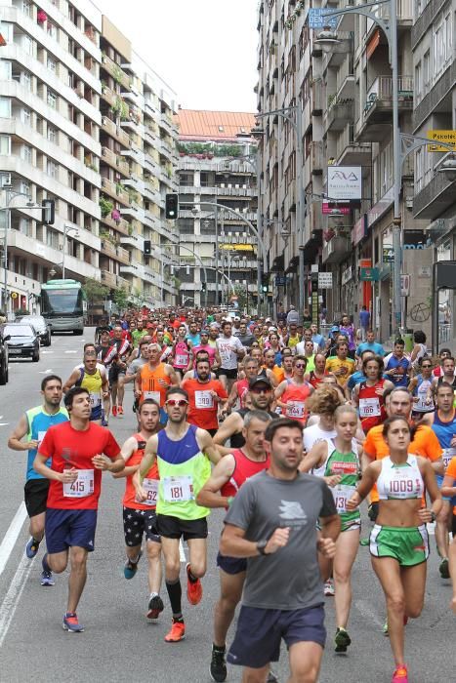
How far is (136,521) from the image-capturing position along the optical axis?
9727 millimetres

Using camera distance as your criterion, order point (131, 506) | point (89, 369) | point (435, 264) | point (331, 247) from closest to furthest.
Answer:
point (131, 506) → point (89, 369) → point (435, 264) → point (331, 247)

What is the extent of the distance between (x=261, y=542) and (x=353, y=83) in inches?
1823

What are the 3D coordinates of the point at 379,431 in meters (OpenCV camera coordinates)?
(1.04, 0.62, 8.91)

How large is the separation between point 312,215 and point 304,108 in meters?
7.54

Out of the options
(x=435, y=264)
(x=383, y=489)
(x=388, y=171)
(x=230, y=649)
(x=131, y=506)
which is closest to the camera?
(x=230, y=649)

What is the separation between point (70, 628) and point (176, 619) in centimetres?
74

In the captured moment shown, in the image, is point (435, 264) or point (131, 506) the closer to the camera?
point (131, 506)

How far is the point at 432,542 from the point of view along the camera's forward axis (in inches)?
499

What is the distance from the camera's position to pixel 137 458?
9812 mm

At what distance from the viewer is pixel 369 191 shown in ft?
168

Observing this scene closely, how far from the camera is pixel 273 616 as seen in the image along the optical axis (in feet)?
19.5

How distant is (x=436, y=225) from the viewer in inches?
1430

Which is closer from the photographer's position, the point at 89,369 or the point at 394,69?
the point at 89,369

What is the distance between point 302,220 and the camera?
1951 inches

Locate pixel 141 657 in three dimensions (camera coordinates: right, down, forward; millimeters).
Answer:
(-541, 1968, 8070)

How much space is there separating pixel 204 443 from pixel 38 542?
257 cm

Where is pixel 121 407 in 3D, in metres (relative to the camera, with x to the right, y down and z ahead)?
(-2.11, 1.30, 25.64)

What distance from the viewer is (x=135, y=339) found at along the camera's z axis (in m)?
29.3

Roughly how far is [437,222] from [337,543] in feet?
93.3

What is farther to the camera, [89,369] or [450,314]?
[450,314]

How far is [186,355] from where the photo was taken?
24.9m

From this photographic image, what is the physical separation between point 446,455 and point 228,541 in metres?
5.43
